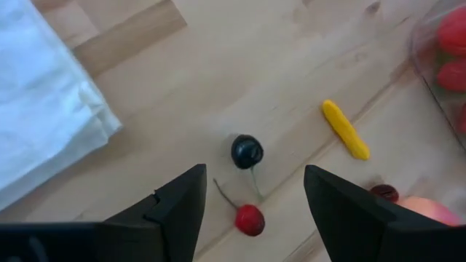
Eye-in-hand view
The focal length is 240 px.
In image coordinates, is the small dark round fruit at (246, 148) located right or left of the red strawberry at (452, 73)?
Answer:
Left
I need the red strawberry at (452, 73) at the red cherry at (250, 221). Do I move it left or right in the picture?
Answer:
Left
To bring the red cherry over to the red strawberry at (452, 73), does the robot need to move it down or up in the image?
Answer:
Up
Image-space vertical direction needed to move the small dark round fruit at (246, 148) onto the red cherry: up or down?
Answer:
Down
